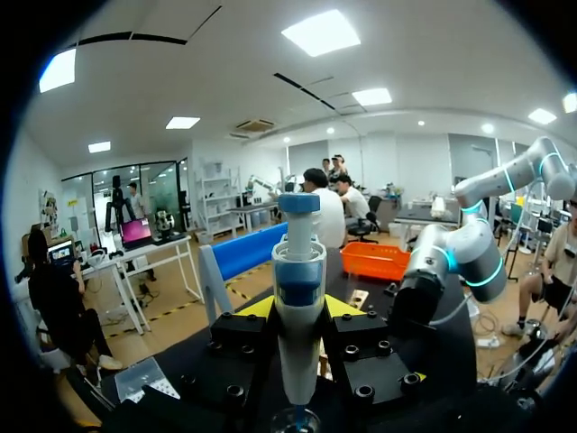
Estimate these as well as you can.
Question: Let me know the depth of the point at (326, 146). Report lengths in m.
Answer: 5.537

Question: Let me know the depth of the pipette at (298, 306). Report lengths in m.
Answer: 0.082

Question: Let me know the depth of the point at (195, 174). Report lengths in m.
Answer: 4.182

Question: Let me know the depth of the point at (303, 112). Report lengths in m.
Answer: 3.409

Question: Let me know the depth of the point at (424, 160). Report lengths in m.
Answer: 4.037

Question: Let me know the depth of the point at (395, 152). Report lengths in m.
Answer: 4.341

